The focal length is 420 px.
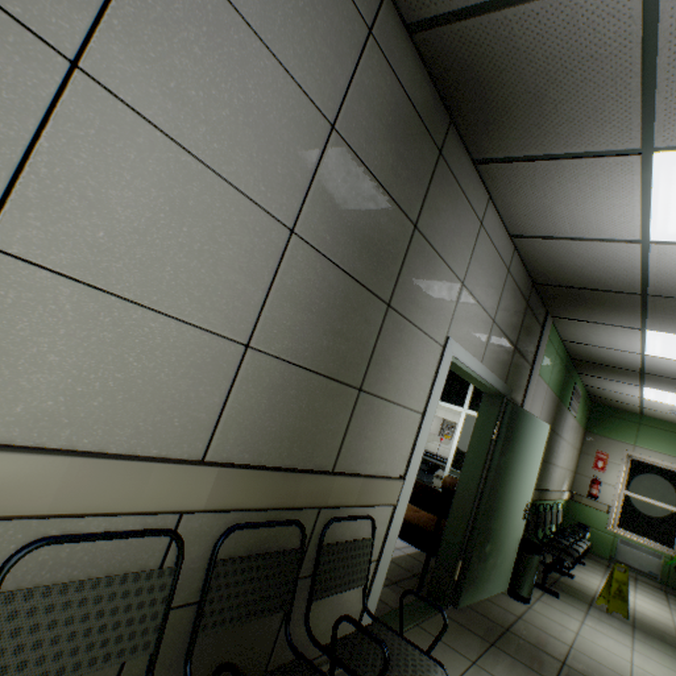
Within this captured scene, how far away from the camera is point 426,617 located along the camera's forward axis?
3.64 metres

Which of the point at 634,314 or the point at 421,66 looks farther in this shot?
the point at 634,314

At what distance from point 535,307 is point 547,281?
1.75ft

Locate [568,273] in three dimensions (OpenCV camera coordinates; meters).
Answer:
(2.15, -0.60, 3.76)

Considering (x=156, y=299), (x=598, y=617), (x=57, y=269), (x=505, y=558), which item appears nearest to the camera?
(x=57, y=269)

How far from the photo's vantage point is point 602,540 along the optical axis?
8759 mm

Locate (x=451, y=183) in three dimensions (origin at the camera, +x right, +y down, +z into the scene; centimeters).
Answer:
(72, -97, 259)

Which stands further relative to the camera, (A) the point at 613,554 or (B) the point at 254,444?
(A) the point at 613,554

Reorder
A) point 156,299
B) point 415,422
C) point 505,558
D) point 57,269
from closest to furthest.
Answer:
point 57,269
point 156,299
point 415,422
point 505,558

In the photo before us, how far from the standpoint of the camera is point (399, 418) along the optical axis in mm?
2641

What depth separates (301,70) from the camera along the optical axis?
5.15ft

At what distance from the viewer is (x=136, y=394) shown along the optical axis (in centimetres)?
135

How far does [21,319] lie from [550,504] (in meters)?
8.15

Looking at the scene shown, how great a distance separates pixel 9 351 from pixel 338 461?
1516 millimetres

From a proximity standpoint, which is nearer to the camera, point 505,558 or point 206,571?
point 206,571

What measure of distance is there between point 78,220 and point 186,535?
112 centimetres

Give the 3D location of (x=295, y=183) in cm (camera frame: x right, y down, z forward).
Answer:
(-16, -61, 166)

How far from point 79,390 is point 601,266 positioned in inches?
148

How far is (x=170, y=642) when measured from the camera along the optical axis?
163 centimetres

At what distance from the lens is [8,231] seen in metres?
1.04

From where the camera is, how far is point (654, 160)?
7.02 ft

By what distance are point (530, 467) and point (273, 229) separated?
4579 millimetres

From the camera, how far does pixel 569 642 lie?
4.10 metres
